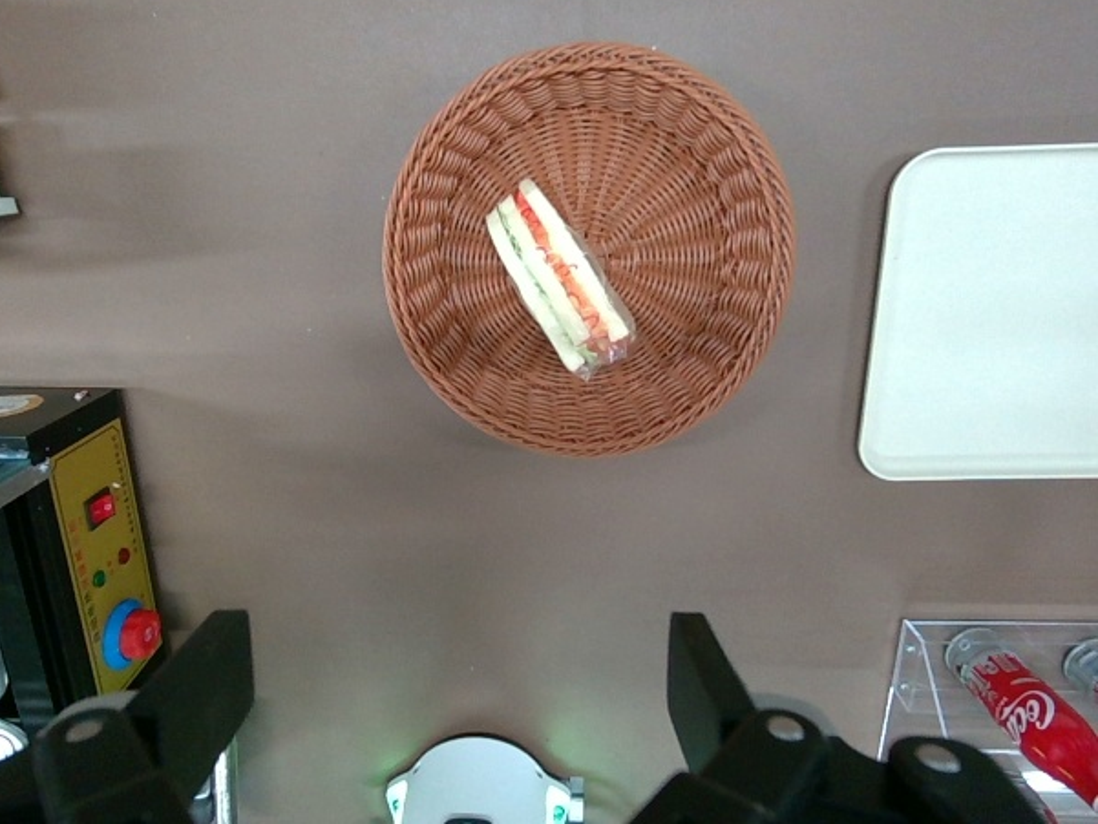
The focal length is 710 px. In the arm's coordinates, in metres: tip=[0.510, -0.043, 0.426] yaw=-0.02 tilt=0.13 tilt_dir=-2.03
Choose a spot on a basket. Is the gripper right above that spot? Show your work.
Basket: pixel (649, 158)
Going straight down, the gripper lands at: (529, 313)
Gap right in the picture ≈ 0.090 m
Gap up in the picture ≈ 0.115 m
Picture right, in the arm's axes = (cos(yaw), sin(yaw)) = (cos(-0.02), sin(-0.02)) = (1.000, -0.020)
Picture up, in the arm's axes = (-sin(yaw), cos(yaw)) = (0.020, 1.000)
Move = gap right · picture right + gap up · picture up = 0.090 · (1.000, -0.020) + 0.115 · (0.020, 1.000) = (0.092, 0.113) m
New position = tip + move = (0.510, -0.043) + (0.092, 0.113) = (0.602, 0.070) m
Distance to move = √(0.092² + 0.113²) = 0.146 m
Lined up (within 0.02 m)? 0.146 ≥ 0.02, so no
